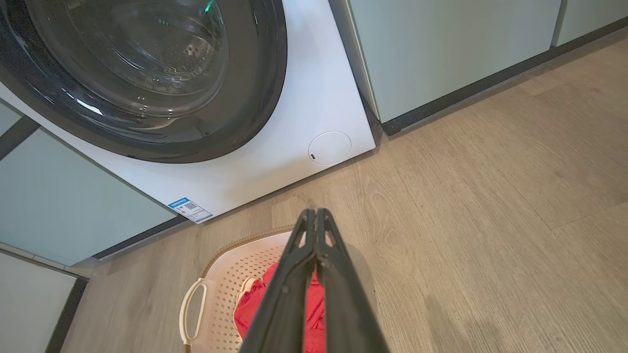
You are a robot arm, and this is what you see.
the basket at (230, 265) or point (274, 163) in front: the basket at (230, 265)
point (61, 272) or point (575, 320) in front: point (575, 320)
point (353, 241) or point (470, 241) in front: point (470, 241)
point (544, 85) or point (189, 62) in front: point (189, 62)
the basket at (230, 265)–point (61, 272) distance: 88.1cm
